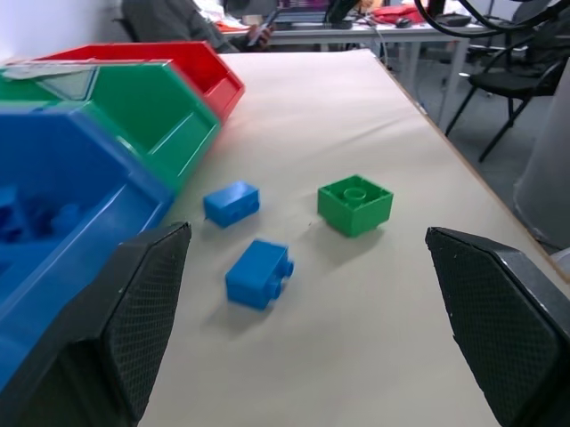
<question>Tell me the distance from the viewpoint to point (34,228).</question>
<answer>About 184 mm from the camera.</answer>
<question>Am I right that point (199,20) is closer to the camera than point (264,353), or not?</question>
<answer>no</answer>
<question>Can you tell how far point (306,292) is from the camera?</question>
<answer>It's about 175 mm away.</answer>
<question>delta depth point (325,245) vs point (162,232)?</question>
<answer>It's 118 mm deeper.</answer>
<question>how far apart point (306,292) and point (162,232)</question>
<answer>Estimated: 102 mm.</answer>
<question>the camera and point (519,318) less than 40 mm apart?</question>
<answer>no</answer>
